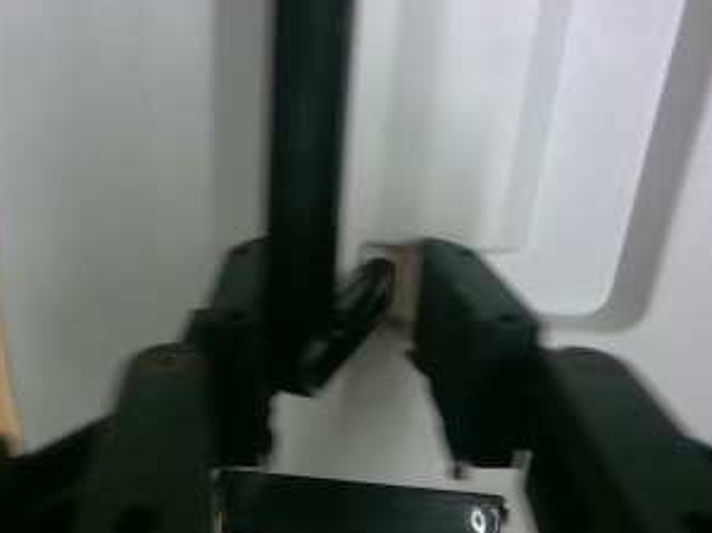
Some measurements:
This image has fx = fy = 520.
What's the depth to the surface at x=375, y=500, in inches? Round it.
4 inches.
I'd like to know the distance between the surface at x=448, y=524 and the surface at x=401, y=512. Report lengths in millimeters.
10 millimeters.
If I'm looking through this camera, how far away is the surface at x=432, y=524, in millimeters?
110 millimeters.
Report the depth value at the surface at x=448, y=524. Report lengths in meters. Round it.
0.11 meters.
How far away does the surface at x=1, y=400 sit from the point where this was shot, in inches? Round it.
11 inches.
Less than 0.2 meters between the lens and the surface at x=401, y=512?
Yep.
